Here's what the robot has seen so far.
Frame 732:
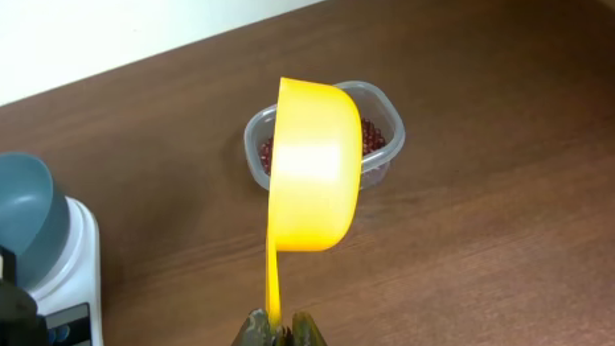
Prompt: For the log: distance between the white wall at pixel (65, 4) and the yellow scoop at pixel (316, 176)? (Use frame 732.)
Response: About 643 mm

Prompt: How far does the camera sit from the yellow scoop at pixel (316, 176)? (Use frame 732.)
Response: About 127 mm

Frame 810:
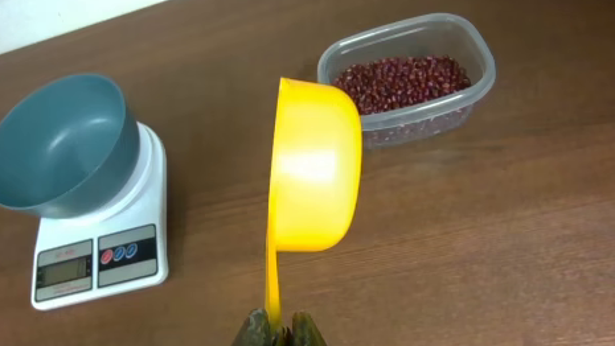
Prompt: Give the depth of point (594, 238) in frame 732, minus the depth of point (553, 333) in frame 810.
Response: 74 mm

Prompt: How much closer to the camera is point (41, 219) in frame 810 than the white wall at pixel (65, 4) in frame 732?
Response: 127 mm

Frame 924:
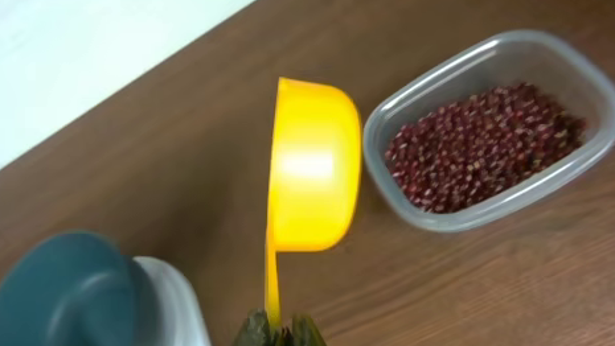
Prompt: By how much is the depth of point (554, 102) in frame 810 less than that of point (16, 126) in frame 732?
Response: 196 mm

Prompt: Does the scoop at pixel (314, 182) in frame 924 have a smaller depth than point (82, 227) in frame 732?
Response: Yes

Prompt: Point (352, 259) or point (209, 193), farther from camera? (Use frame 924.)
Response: Point (209, 193)

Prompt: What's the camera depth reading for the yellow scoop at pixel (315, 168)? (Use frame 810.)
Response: About 128 mm

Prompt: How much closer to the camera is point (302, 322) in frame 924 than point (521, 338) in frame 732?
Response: 289 mm

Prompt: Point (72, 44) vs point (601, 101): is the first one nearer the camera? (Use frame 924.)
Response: No

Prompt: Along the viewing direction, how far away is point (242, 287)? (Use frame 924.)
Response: About 398 mm

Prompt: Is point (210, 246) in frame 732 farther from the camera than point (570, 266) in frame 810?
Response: Yes

